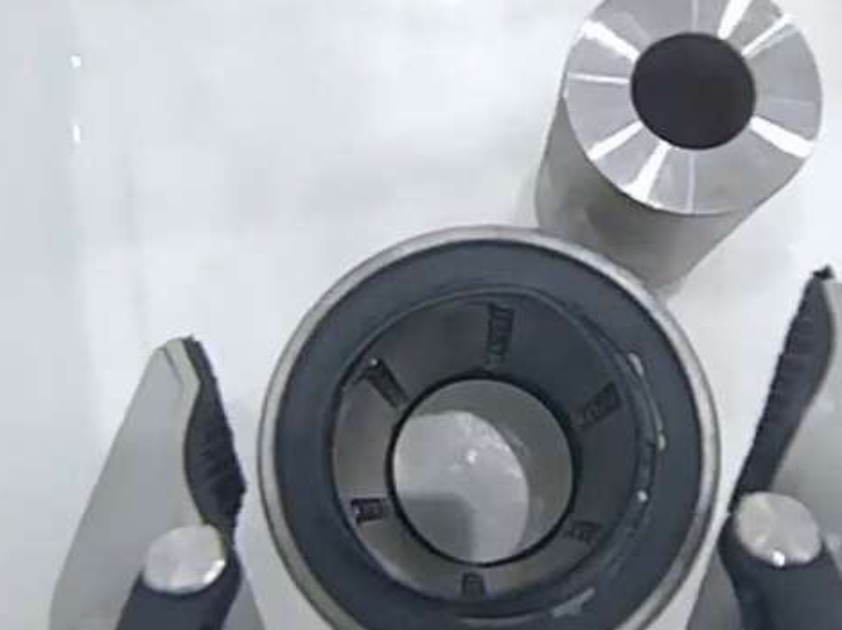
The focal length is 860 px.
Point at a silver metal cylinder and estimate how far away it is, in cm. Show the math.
Location: (686, 142)
Opposite edges: (565, 67), (788, 178)
Apparent span = √((788 − 565)² + (178 − 67)²) = 249 px
Actual span ≈ 3.6 cm
Distance from the camera = focal length × actual span ÷ apparent span = 860 × 3.6 ÷ 249 = 12.4 cm
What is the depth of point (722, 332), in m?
0.168
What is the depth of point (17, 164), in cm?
16.9
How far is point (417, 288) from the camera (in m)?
0.100
